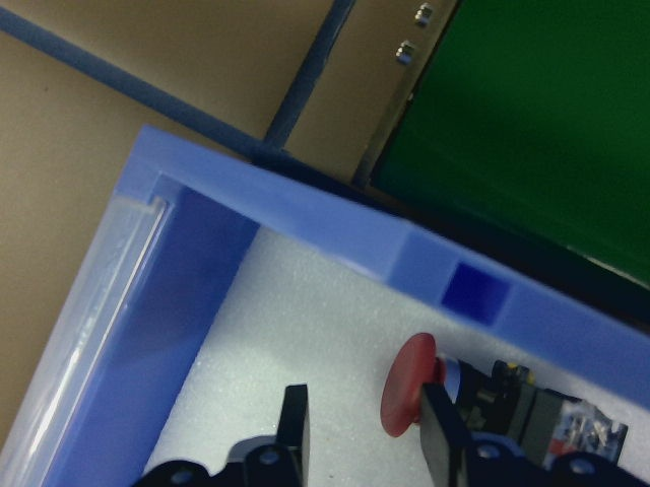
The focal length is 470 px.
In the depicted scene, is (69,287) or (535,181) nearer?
(535,181)

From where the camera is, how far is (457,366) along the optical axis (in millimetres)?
173

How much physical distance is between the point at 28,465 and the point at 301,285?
116 millimetres

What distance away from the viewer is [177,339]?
0.603 ft

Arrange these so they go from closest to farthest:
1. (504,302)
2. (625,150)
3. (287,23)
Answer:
(504,302)
(625,150)
(287,23)

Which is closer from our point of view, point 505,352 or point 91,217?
point 505,352

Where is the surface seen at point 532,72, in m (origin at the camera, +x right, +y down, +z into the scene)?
(0.081, -0.068, 0.185)

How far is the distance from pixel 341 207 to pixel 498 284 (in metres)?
0.033

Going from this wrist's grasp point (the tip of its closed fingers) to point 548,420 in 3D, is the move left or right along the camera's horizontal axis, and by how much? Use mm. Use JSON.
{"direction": "right", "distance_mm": 64}

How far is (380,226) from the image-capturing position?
8.6 centimetres

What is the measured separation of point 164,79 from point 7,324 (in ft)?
0.460

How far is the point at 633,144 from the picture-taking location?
182 millimetres

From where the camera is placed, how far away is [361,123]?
223 millimetres

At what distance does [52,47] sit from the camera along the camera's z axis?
22.5 centimetres

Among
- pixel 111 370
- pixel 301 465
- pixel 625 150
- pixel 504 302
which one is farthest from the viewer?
pixel 625 150

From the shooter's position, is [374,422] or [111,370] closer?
[111,370]

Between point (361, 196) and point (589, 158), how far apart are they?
9.5 centimetres

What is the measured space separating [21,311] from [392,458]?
18.6cm

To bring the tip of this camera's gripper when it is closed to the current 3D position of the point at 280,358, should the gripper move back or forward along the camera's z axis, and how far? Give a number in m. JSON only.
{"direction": "forward", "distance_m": 0.035}

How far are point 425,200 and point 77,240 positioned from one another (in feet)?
0.537

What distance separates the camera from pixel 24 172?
226 millimetres

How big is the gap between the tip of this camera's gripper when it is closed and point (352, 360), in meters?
0.035

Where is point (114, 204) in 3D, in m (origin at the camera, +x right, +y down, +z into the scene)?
(-0.078, -0.015, 0.172)

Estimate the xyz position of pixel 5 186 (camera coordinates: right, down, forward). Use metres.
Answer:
(-0.155, -0.029, 0.226)

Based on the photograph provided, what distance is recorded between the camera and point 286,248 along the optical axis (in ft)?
0.638

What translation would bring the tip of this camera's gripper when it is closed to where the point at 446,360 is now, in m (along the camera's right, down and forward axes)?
(0.031, -0.015, 0.013)

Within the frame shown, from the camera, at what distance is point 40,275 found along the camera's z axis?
0.226 metres
